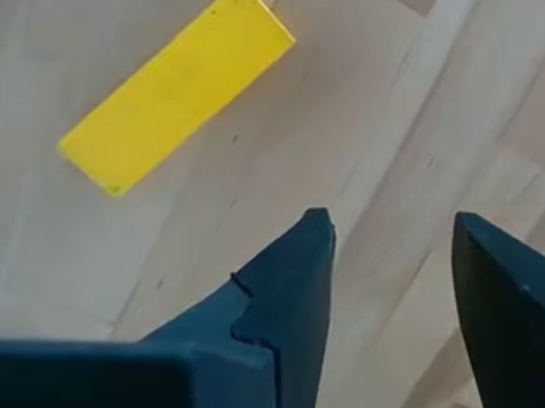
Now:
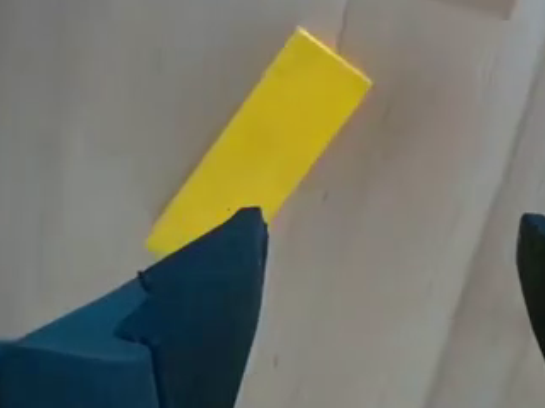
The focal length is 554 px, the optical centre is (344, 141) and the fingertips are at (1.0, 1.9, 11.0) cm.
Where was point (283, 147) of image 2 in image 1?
[203, 82]
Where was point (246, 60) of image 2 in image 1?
out of view
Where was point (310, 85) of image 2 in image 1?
[240, 33]
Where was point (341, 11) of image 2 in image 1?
out of view
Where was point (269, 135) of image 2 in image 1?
[193, 69]
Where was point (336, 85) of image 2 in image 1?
[262, 37]
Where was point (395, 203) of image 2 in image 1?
[296, 157]
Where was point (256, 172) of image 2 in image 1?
[173, 101]
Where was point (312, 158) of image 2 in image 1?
[227, 98]
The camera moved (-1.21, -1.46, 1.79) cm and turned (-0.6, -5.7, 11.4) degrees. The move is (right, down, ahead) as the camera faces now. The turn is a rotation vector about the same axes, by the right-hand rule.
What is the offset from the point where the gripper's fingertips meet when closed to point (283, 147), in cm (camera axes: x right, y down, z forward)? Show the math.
In image 1: (203, 82)
Lens distortion: small
With the camera's turn undone = (203, 82) rotated by (0.6, 5.7, -11.4) degrees = (251, 101)
Parallax in y = 101 − 147 = -46 px
Pixels from centre = 101 − 141 = -40 px
Depth = (focal length × move down − pixels from centre × move ahead) / parallax = (554 × (-1.46) − (-40) × 1.79) / (-46) = (-808.84 − (-71.6)) / (-46) = -737.24 / (-46) = 16.0 cm
Right of the camera = (x − centre x) × depth / focal length = (283 − 344) × 16.0 / 554 = -1.8 cm
Down from the camera = (y − centre y) × depth / focal length = (147 − 141) × 16.0 / 554 = 0.2 cm
From the fingertips = (right, down, depth) − fingertips = (-1.8, 0.2, 16.0) − (1.0, 1.9, 11.0) = (-2.8, -1.7, 5.0) cm
Is that point where the fingertips would close? no
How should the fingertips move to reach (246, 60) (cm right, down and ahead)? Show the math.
In image 1: out of view, so can't triangulate
Depth ≈ 16.2 cm
Right of the camera = (x − centre x) × depth / focal length = (246 − 344) × 16.2 / 554 = -2.9 cm
Down from the camera = (y − centre y) × depth / focal length = (60 − 141) × 16.2 / 554 = -2.4 cm
From the fingertips = (right, down, depth) − fingertips = (-2.9, -2.4, 16.2) − (1.0, 1.9, 11.0) = (-3.9, -4.3, 5.2) cm
Is that point where the fingertips would close? no
